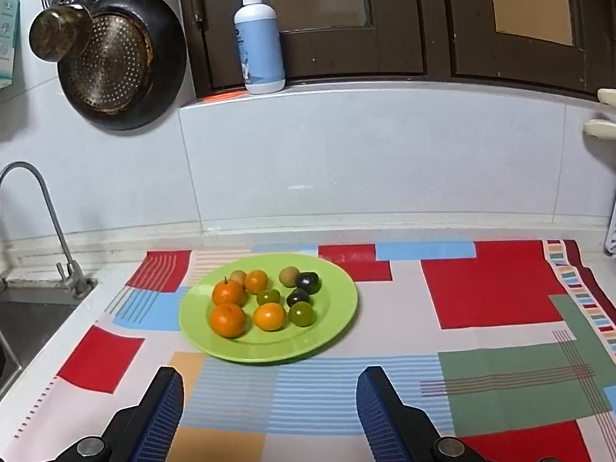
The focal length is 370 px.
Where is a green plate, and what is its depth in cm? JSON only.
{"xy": [336, 301], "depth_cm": 44.3}
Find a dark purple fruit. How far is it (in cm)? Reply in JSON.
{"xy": [310, 281], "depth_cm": 46.6}
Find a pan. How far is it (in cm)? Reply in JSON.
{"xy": [120, 79], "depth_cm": 44.4}
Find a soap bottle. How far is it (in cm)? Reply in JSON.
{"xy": [256, 22], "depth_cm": 42.0}
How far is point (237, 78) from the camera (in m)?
0.524
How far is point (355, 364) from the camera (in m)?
0.368
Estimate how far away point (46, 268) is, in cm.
67.4
